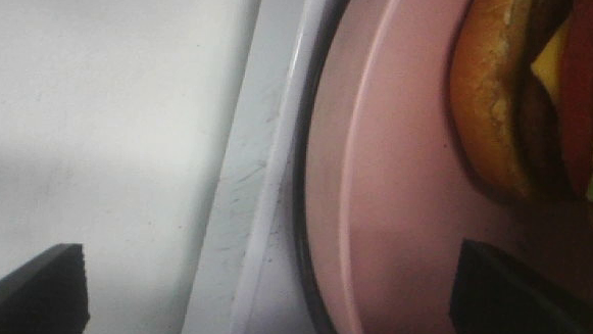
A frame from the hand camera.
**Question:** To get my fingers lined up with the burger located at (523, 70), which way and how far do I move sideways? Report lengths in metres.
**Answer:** 0.089 m right

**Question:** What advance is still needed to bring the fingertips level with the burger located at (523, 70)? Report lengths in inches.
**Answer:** approximately 2.9 in

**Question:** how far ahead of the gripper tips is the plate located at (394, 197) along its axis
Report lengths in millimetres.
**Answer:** approximately 75 mm

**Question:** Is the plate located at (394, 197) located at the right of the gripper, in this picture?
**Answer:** yes

